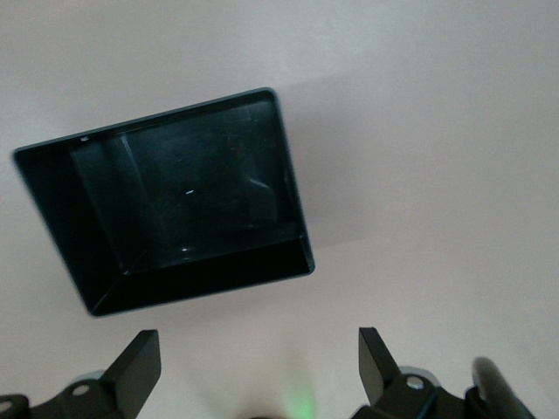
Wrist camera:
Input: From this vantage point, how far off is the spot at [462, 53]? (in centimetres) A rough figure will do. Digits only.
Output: 45
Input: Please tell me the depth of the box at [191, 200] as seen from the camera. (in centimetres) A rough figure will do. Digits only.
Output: 51
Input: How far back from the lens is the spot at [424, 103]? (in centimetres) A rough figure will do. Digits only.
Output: 47
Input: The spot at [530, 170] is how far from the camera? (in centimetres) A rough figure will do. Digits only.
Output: 50
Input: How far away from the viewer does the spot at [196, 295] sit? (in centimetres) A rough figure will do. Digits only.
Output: 45
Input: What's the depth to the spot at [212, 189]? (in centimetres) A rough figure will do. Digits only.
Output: 50
